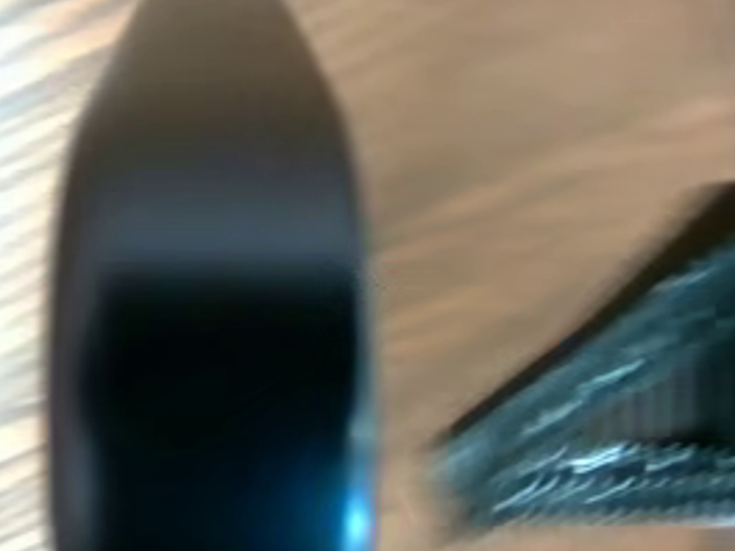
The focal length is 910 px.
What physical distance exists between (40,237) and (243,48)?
22.5cm

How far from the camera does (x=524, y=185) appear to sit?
1.332ft

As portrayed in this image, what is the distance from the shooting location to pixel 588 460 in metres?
0.167

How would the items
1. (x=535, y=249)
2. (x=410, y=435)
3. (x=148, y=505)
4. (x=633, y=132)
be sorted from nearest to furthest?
(x=148, y=505) → (x=410, y=435) → (x=535, y=249) → (x=633, y=132)

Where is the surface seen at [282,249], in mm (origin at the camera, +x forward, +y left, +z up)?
(49, 5, 1)

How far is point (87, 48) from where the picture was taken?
27.7cm

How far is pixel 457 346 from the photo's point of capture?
385 mm

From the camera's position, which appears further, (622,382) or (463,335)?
(463,335)

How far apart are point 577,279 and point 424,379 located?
0.100 meters

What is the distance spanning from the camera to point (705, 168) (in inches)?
19.27

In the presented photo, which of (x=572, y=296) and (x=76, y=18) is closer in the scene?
(x=76, y=18)

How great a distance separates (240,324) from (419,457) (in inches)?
13.20

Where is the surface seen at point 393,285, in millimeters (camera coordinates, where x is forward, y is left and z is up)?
(362, -9, -4)

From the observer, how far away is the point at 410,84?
363 millimetres

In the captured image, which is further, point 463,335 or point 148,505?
point 463,335

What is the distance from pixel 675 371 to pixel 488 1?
255 mm

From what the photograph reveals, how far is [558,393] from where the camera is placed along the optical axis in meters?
0.160

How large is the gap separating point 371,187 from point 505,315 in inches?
3.57

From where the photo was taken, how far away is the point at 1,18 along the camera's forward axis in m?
0.259

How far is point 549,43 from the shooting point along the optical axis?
0.412 metres

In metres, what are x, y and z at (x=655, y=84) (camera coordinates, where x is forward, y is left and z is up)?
(0.462, -0.135, 0.091)

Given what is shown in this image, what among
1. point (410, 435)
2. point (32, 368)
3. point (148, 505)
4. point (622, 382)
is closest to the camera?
point (148, 505)

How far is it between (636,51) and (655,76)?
0.018 meters
